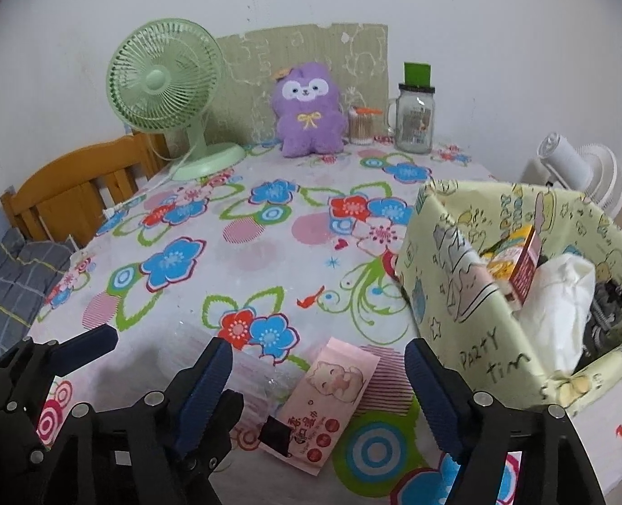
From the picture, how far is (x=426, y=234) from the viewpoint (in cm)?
16.1

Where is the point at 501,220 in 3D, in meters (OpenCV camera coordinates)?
(0.149, -0.028, 0.181)

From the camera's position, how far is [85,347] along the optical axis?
121mm

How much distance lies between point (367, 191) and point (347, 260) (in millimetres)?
152

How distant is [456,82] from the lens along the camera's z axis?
1.676 ft

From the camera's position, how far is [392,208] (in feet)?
1.11

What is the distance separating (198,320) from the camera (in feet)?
0.73

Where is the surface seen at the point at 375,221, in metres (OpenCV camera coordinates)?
(0.075, -0.037, 0.316)

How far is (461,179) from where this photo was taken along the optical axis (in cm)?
40.4

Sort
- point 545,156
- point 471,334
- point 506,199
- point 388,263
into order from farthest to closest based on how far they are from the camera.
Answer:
point 545,156 > point 388,263 > point 506,199 > point 471,334

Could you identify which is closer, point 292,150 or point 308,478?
point 308,478

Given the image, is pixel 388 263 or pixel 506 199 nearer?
pixel 506 199

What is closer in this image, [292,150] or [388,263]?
[388,263]

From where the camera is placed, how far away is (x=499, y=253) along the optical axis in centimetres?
15.1

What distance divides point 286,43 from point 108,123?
517 millimetres

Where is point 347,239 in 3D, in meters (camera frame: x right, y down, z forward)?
(0.039, -0.014, 0.295)

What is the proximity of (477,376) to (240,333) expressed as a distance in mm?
172

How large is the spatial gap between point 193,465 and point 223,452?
0.02 meters

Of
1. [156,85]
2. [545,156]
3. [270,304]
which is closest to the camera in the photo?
[270,304]

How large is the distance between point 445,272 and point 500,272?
0.119 feet

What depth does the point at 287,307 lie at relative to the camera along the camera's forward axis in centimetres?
22.8

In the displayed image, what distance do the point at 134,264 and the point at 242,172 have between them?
0.862ft

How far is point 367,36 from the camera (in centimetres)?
46.9
